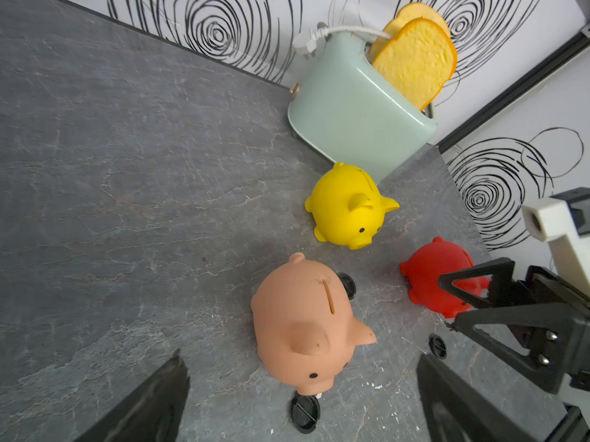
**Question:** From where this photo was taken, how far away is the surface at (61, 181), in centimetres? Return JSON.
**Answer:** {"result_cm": 26}

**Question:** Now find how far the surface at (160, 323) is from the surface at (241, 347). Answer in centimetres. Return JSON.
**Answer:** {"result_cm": 9}

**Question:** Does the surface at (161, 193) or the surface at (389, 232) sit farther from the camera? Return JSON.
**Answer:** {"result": "surface at (389, 232)"}

